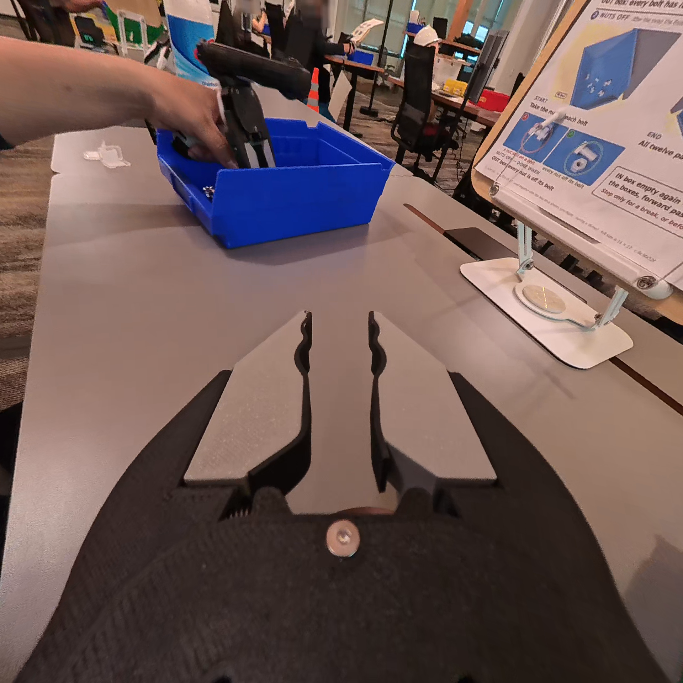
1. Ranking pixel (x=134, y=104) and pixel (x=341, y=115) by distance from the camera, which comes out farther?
pixel (x=341, y=115)
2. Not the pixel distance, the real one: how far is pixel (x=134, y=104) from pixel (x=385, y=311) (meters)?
0.39
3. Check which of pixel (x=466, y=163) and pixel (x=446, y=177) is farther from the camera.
pixel (x=466, y=163)
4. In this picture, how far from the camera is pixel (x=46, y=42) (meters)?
2.10
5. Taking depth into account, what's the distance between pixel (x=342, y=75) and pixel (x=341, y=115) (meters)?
1.17
